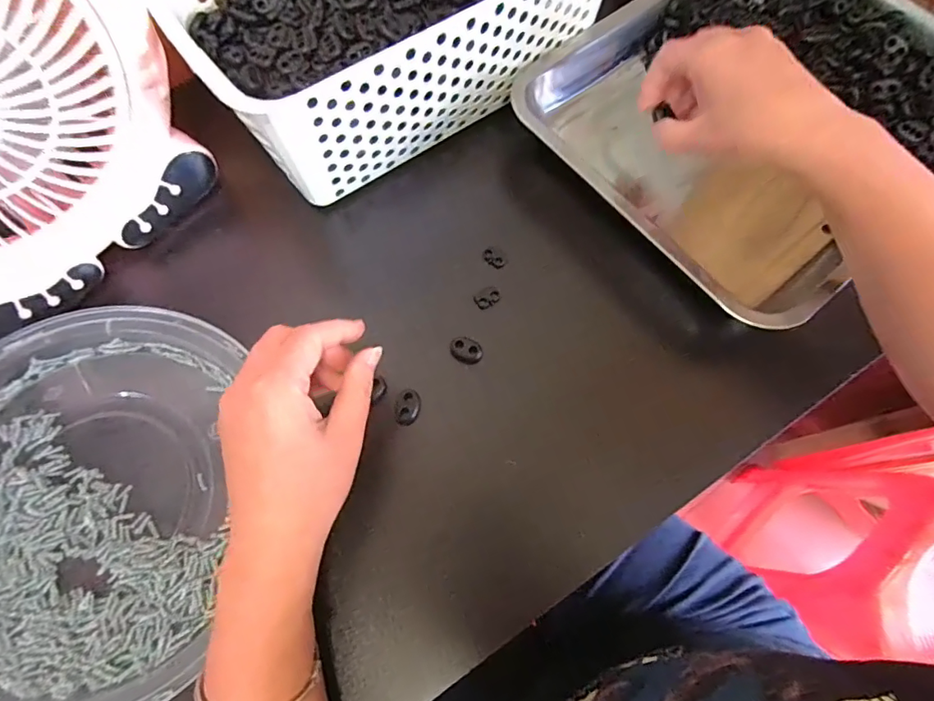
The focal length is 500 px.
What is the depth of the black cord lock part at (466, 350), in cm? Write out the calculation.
Opposite edges: (449, 350), (483, 350)
Real size: about 2.3 cm
Size in the image = 483 - 449 = 34 px
Distance from the camera = focal length * real size / size in the image = 500 * 2.3 / 34 = 33.8 cm
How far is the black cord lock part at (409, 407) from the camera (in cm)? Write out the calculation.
Opposite edges: (408, 389), (408, 426)
Real size: about 2.4 cm
Size in the image = 426 - 389 = 37 px
Distance from the camera = focal length * real size / size in the image = 500 * 2.4 / 37 = 32.4 cm
